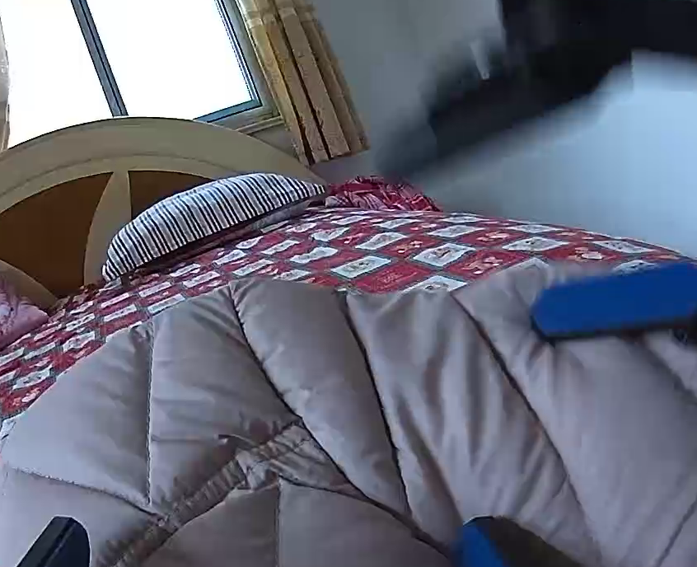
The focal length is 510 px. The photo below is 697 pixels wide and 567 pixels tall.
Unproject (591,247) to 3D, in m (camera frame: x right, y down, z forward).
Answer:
(0.346, -0.063, 0.664)

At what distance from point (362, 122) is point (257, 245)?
86.8 centimetres

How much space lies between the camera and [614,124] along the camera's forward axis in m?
1.283

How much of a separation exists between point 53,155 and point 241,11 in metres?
0.806

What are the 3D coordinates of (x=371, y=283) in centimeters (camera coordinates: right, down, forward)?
(3.4, 0.0, 73.3)

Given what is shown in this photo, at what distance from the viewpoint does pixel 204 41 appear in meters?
1.695

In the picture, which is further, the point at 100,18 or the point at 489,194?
the point at 489,194

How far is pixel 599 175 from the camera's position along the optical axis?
141.5 cm

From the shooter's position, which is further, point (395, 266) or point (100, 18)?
point (100, 18)

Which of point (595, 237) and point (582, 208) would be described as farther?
point (582, 208)

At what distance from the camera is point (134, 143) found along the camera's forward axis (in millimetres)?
1500

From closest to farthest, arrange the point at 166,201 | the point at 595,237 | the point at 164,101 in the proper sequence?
the point at 595,237
the point at 166,201
the point at 164,101

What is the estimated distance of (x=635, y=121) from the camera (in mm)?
1212

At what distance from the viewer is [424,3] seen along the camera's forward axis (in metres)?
1.701

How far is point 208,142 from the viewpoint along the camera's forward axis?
160.8cm

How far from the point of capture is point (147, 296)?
106.6cm

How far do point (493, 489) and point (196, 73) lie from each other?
6.190 ft

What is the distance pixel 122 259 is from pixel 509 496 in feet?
4.139

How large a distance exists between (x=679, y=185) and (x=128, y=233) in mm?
1502

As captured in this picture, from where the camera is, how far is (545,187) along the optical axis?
1.649 m

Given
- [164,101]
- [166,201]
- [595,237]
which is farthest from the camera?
[164,101]

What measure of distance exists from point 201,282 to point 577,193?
1.208 metres

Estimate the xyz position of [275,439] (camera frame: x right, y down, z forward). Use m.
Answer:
(-0.019, 0.040, 0.126)
